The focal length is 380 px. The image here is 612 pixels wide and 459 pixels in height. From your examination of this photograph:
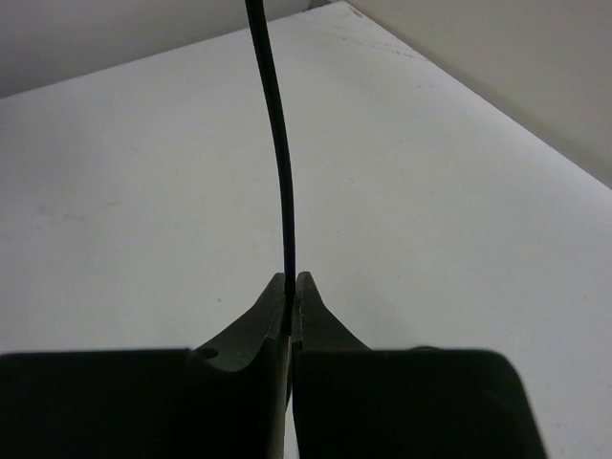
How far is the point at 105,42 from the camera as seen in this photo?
643mm

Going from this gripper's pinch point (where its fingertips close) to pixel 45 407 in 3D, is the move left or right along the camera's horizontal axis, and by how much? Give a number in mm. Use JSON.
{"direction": "left", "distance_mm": 16}

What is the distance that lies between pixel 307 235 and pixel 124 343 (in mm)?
208

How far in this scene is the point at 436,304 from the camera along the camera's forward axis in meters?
0.373

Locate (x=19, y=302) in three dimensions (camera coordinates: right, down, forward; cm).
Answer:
(-28.1, 6.9, 36.4)

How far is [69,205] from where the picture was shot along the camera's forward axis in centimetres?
43.5

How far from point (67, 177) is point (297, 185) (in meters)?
0.283

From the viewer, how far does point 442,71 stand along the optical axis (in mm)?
611

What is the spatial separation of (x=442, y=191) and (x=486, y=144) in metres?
0.117

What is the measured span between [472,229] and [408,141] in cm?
15.6

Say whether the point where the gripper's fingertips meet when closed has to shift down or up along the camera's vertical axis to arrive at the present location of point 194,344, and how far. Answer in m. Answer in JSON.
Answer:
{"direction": "down", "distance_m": 0.084}

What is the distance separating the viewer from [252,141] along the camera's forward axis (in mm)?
505

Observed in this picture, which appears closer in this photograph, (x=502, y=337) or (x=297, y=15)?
(x=502, y=337)

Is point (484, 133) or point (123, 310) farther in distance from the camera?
point (484, 133)

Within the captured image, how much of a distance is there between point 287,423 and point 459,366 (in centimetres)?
3.4

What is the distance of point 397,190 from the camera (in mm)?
460

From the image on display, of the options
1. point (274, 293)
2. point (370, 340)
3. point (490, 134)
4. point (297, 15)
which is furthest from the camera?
point (297, 15)

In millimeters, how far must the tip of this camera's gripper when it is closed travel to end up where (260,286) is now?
238

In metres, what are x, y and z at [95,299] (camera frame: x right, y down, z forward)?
(-0.209, 0.066, 0.368)

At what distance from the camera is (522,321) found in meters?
0.365

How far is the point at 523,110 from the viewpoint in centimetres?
54.1

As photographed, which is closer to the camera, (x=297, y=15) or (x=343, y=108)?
(x=343, y=108)

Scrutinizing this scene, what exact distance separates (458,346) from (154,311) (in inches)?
11.40

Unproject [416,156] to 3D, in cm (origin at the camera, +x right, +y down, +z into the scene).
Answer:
(14.2, -10.0, 49.5)

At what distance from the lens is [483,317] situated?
36.6 cm

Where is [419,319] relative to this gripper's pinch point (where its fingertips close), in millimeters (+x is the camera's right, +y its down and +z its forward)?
(113, 65, 215)

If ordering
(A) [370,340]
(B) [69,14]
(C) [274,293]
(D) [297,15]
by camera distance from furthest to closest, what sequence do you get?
(D) [297,15]
(B) [69,14]
(A) [370,340]
(C) [274,293]
